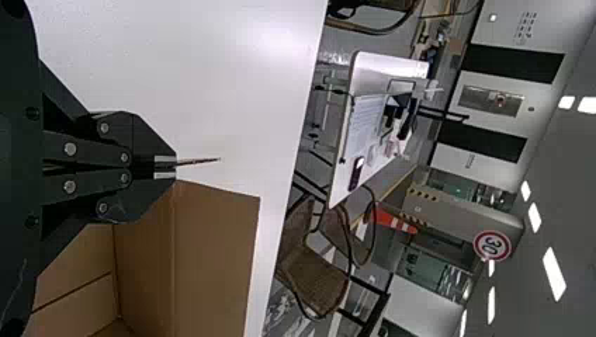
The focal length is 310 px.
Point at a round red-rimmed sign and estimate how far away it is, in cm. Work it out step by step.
Pixel: (491, 242)
Edges: (492, 230), (492, 259)
Size in pixels = 259 - 230 = 29 px
Real size ≈ 41.5 cm
Distance from the camera = focal length * real size / size in pixels = 310 * 41.5 / 29 = 443.6 cm
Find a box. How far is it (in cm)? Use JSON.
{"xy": [148, 278], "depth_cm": 29.3}
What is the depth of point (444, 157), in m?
9.64
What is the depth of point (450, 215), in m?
7.45
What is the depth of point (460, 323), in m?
8.48
